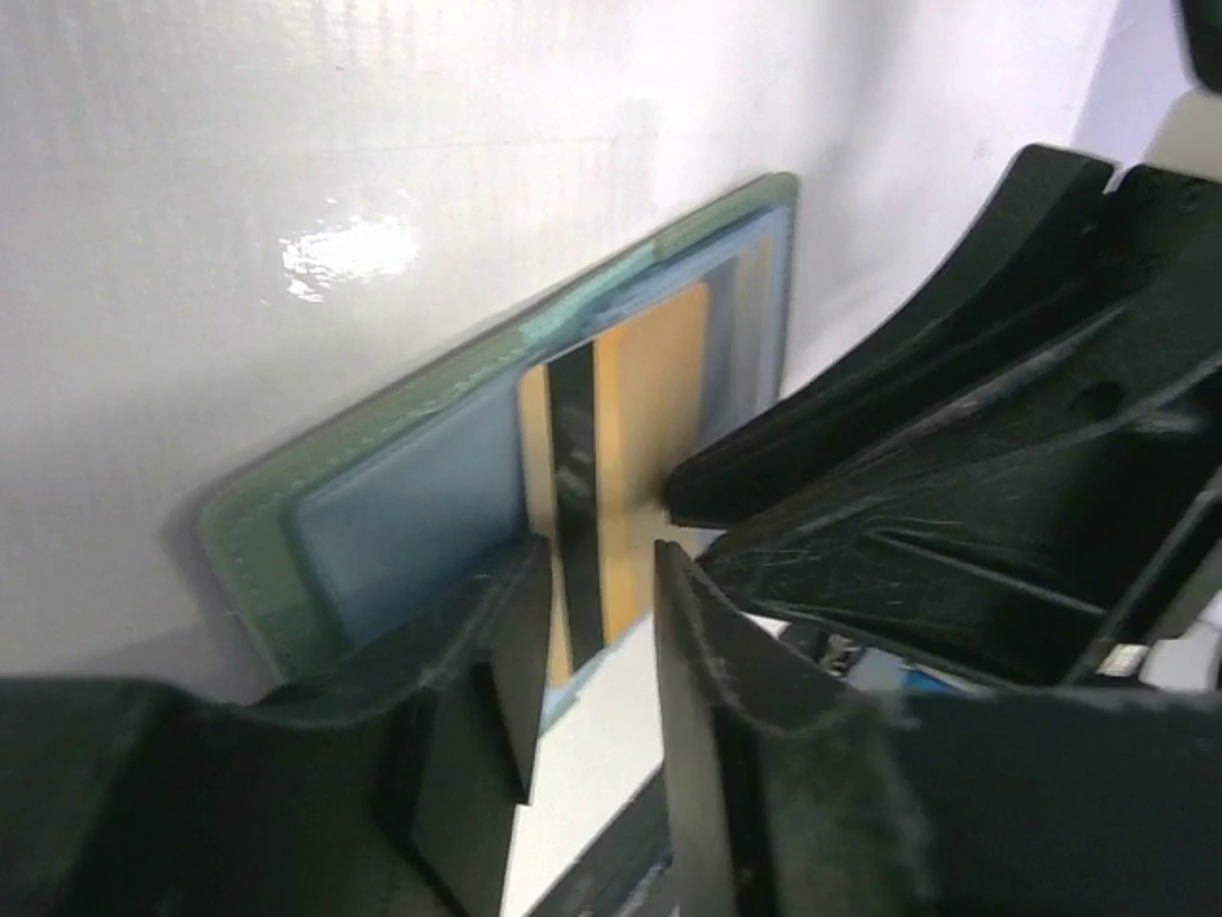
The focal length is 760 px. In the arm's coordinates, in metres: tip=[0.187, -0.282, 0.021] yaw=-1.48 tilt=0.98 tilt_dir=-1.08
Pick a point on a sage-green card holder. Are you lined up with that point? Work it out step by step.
Sage-green card holder: at (258, 545)
Spot straight below the gripper: (542, 519)
Error right in the image ≈ -0.054 m
Error up in the image ≈ 0.025 m (as if seen from straight overhead; perspective puts the point's pixel below the landing spot)
Image right, in the arm's axes = (cos(yaw), sin(yaw)) = (cos(-1.48), sin(-1.48)) = (0.091, -0.996)
Image up, in the arm's axes = (-sin(yaw), cos(yaw)) = (0.996, 0.091)
Move = error right × image right + error up × image up = -0.054 × (0.091, -0.996) + 0.025 × (0.996, 0.091) = (0.020, 0.056) m
New position = tip + move = (0.187, -0.282) + (0.020, 0.056) = (0.207, -0.226) m
Length of the move = √(0.020² + 0.056²) = 0.059 m
Lined up (within 0.02 m)? 0.059 ≥ 0.02, so no
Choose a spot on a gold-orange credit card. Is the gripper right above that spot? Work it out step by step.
Gold-orange credit card: at (659, 409)
Spot straight below the gripper: (542, 519)
Error right in the image ≈ 0.038 m
Error up in the image ≈ 0.009 m
Image right, in the arm's axes = (cos(yaw), sin(yaw)) = (cos(-1.48), sin(-1.48)) = (0.091, -0.996)
Image up, in the arm's axes = (-sin(yaw), cos(yaw)) = (0.996, 0.091)
Move = error right × image right + error up × image up = 0.038 × (0.091, -0.996) + 0.009 × (0.996, 0.091) = (0.012, -0.037) m
New position = tip + move = (0.187, -0.282) + (0.012, -0.037) = (0.199, -0.319) m
Length of the move = √(0.012² + (-0.037)²) = 0.039 m
Lined up (within 0.02 m)? 0.039 ≥ 0.02, so no
